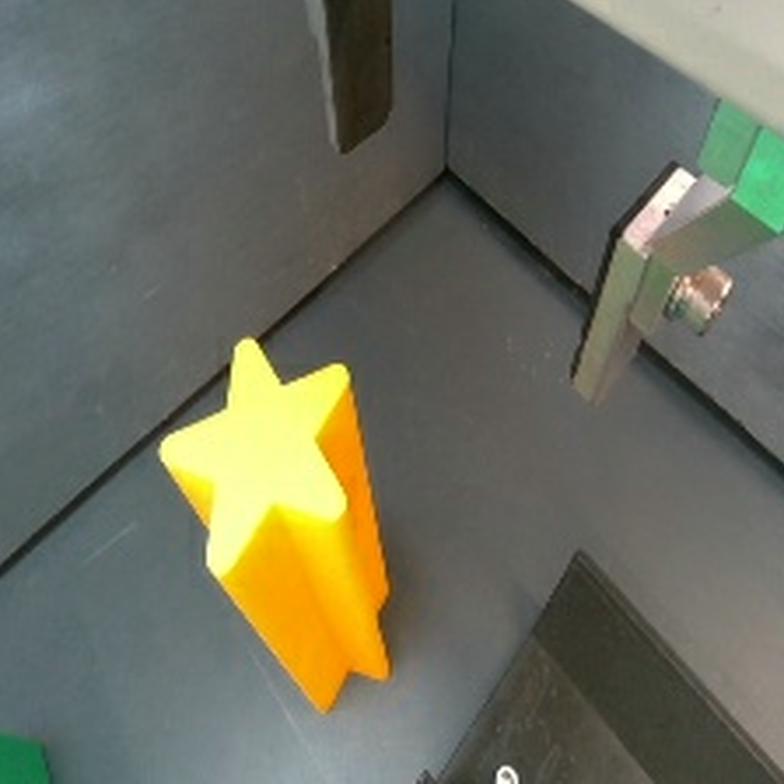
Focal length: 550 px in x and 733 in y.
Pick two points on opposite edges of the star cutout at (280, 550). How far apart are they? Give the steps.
Real size ≈ 12.3 cm
Edges: (241, 341), (308, 699)
Size in the image = √((308 − 241)² + (699 − 341)²) = 364 px
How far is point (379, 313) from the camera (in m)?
0.357
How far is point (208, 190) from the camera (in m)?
0.320
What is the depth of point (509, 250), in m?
0.379
